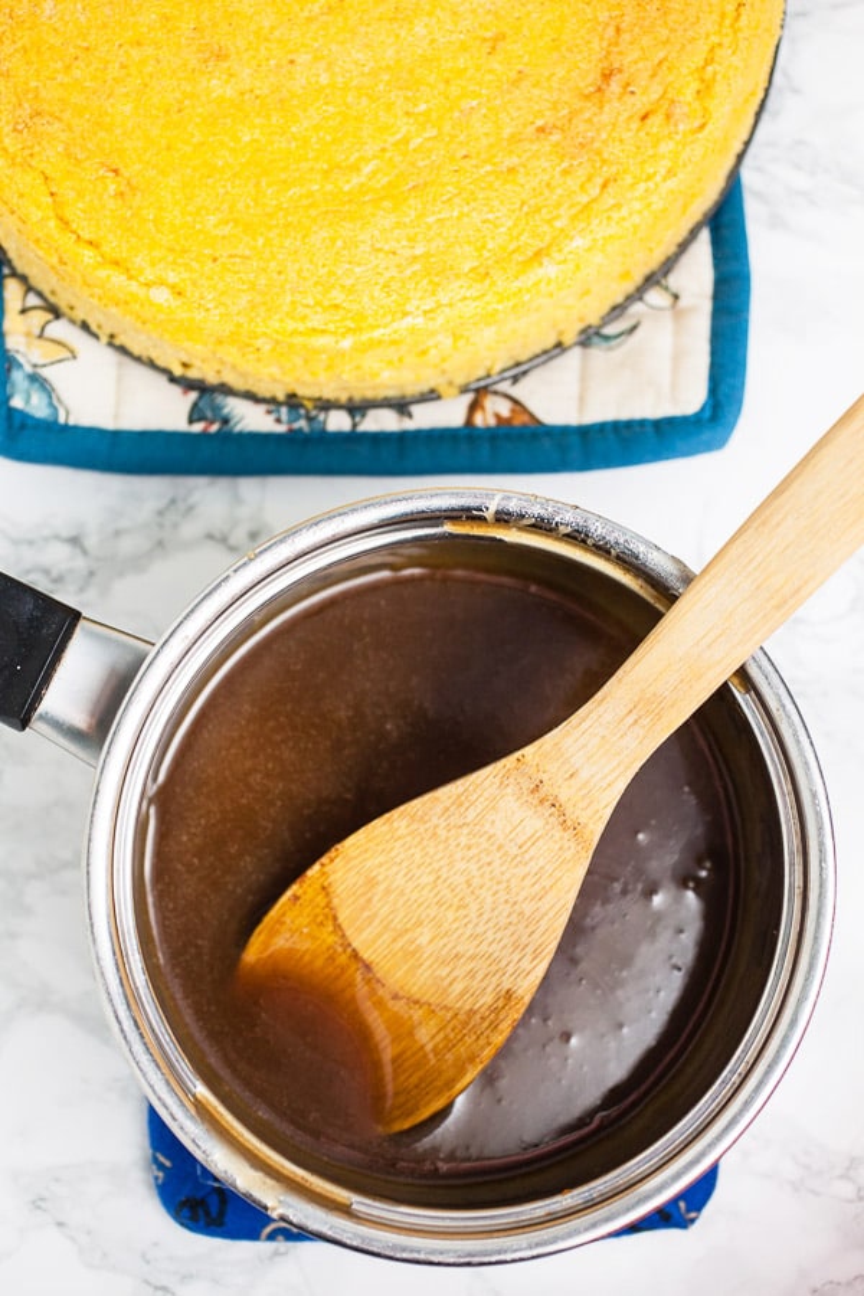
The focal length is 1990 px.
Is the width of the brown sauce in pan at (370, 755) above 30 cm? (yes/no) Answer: No.
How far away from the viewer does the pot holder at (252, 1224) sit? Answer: Estimated at 56.1 cm.
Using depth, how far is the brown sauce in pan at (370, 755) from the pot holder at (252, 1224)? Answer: ~15.7 cm
